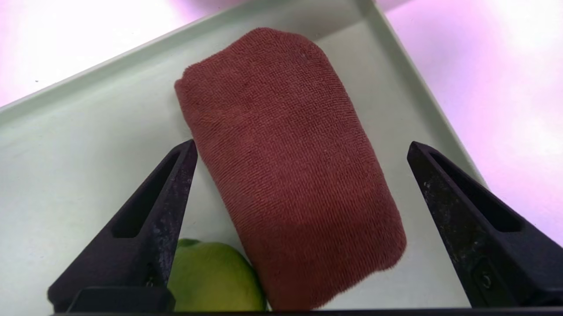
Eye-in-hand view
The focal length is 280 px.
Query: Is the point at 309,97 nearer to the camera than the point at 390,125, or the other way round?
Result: the point at 309,97
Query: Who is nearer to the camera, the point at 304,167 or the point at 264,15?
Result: the point at 304,167
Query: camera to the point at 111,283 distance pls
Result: ~6.2 centimetres
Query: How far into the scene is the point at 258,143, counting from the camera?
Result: ~12.7 centimetres
